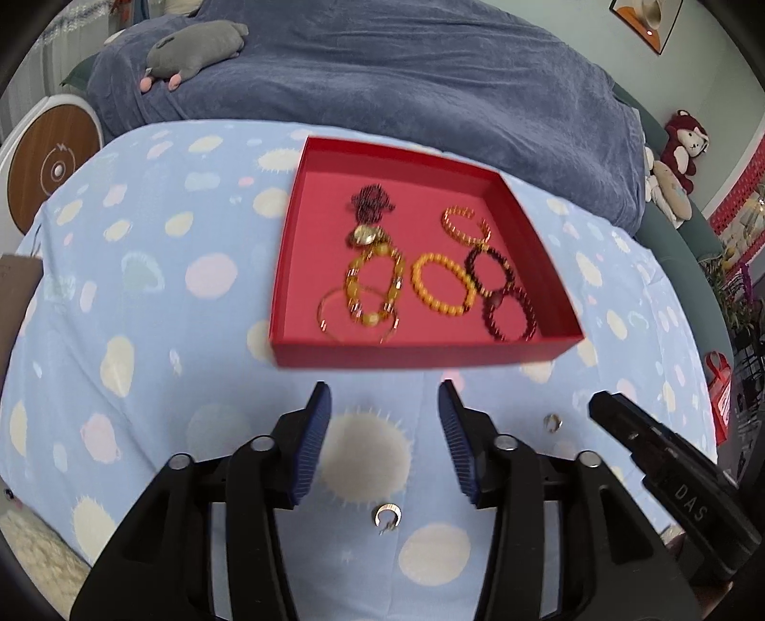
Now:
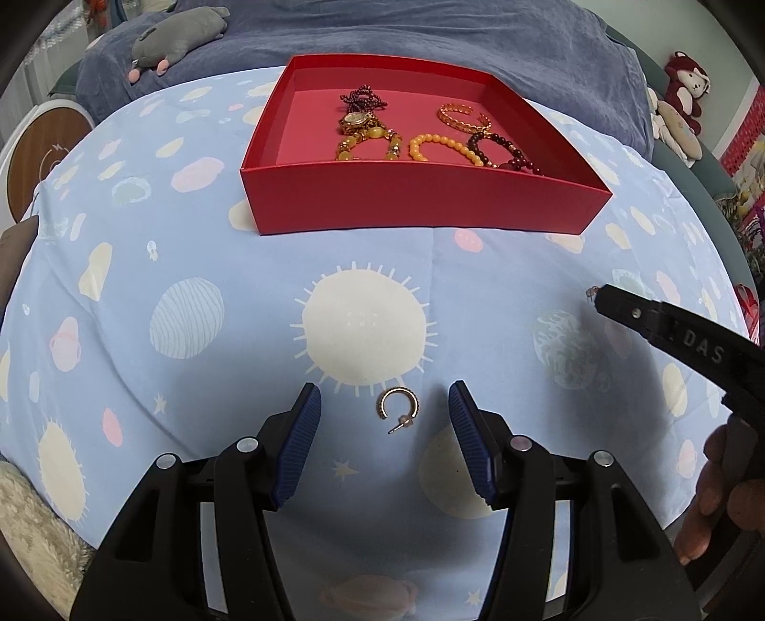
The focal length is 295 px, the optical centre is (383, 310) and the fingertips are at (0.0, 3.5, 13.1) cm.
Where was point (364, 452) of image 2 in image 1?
[362, 545]
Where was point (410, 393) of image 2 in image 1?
[396, 508]
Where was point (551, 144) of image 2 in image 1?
[542, 269]
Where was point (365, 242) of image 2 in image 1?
[368, 387]
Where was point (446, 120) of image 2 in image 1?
[448, 229]
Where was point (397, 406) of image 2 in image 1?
[385, 516]
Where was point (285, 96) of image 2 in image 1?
[301, 201]
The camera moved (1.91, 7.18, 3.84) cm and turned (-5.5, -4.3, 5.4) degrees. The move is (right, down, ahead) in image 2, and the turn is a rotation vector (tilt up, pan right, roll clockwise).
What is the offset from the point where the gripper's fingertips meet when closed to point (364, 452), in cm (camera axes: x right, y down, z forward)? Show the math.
In image 1: (362, 545)
Lens distortion: too large to triangulate
Depth ≈ 11.4 cm
Right of the camera ≈ -0.8 cm
Down from the camera ≈ 6.0 cm
From the fingertips = (right, down, depth) - fingertips = (-0.8, 6.0, 11.4) - (0.0, 3.5, 13.1) = (-0.8, 2.5, -1.7) cm
Between the fingers? no
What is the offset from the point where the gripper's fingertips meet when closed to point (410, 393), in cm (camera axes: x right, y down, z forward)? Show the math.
In image 1: (396, 508)
Lens distortion: too large to triangulate
Depth ≈ 12.8 cm
Right of the camera = (x - centre x) × depth / focal length = (410 - 383) × 12.8 / 295 = 1.2 cm
Down from the camera = (y - centre y) × depth / focal length = (393 - 310) × 12.8 / 295 = 3.6 cm
From the fingertips = (right, down, depth) - fingertips = (1.2, 3.6, 12.8) - (0.0, 3.5, 13.1) = (1.2, 0.1, -0.3) cm
Between the fingers? yes
